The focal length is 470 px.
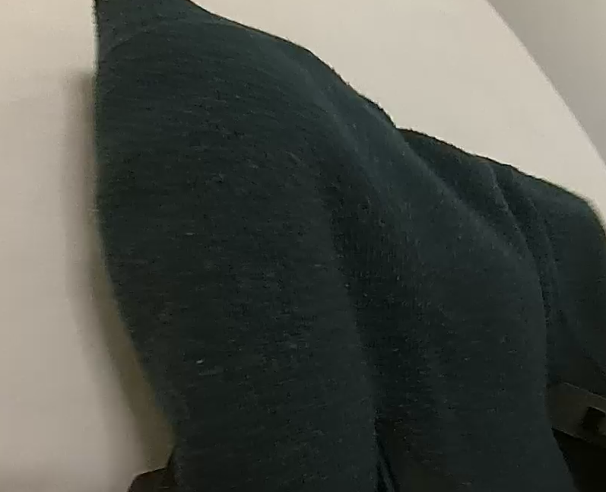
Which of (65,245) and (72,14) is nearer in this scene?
(65,245)

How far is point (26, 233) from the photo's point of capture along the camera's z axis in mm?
128

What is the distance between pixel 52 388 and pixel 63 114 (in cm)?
10.4

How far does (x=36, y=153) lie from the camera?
0.469 feet

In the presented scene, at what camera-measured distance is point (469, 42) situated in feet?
1.39

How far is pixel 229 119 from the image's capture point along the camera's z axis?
11.4 cm

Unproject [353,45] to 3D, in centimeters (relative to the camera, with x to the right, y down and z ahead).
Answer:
(3.4, -13.5, 29.2)

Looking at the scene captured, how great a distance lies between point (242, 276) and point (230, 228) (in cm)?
1.1

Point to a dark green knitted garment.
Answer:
(271,219)

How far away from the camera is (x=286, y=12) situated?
276 millimetres

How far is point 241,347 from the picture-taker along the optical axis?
0.09 meters

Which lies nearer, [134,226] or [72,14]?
[134,226]

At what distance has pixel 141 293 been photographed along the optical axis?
10.1cm

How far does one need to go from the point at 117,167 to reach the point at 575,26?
167.3cm

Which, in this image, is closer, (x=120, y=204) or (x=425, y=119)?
(x=120, y=204)

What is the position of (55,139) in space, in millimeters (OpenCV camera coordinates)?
(-88, -41, 150)

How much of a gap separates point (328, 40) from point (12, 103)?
7.69 inches

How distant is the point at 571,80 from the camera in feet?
4.25
